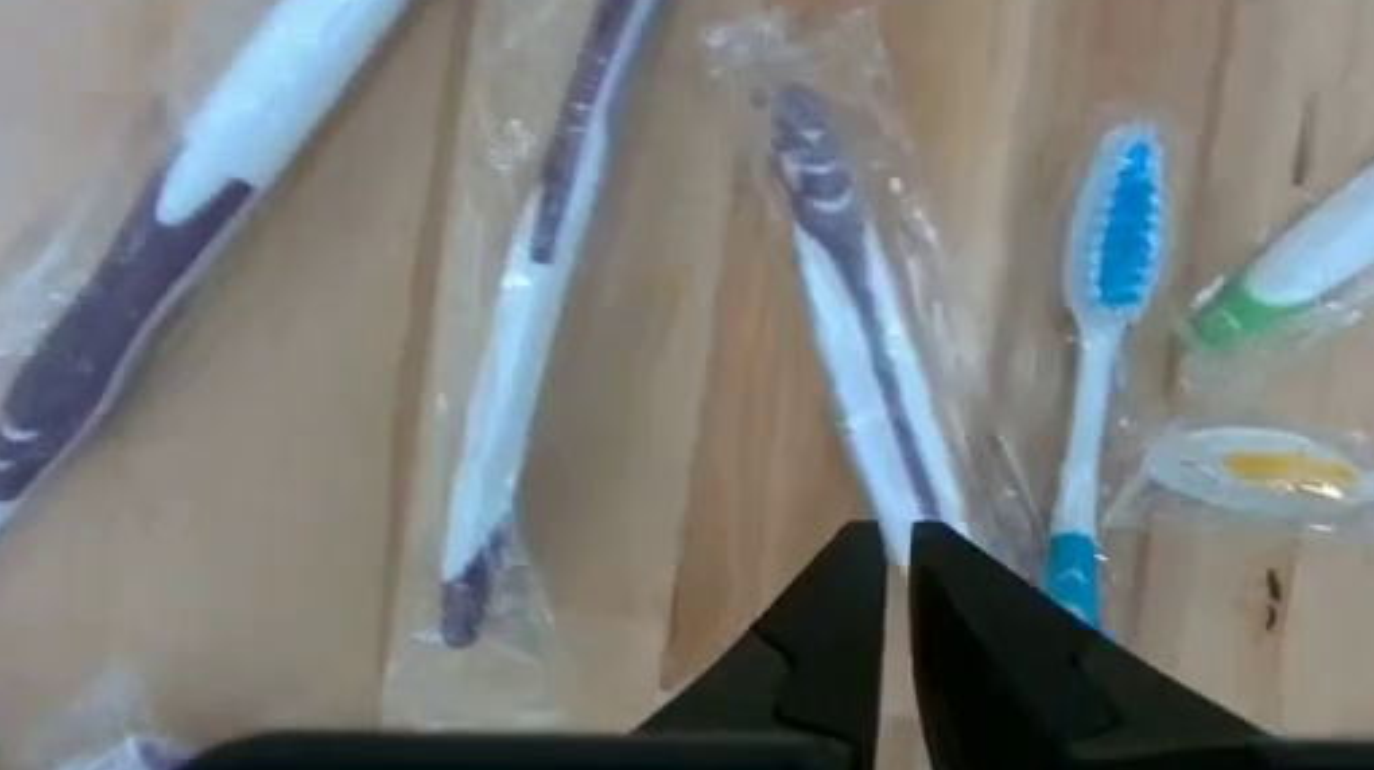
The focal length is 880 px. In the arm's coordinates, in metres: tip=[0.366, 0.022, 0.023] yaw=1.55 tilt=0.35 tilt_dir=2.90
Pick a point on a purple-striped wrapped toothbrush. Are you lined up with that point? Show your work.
Purple-striped wrapped toothbrush: pixel (841, 324)
Where the gripper would land: (860, 518)
Offset right in the picture ≈ -0.004 m
Offset up in the picture ≈ 0.032 m
Picture right, in the arm's axes = (cos(yaw), sin(yaw)) = (cos(1.55), sin(1.55)) = (0.021, 1.000)
Picture up, in the arm's axes = (-sin(yaw), cos(yaw)) = (-1.000, 0.021)
Move = offset right × picture right + offset up × picture up = -0.004 × (0.021, 1.000) + 0.032 × (-1.000, 0.021) = (-0.032, -0.003) m
Goal = tip + move = (0.366, 0.022) + (-0.032, -0.003) = (0.334, 0.019) m
Distance to move = √((-0.032)² + (-0.003)²) = 0.032 m
Lined up (within 0.02 m)? 0.032 ≥ 0.02, so no
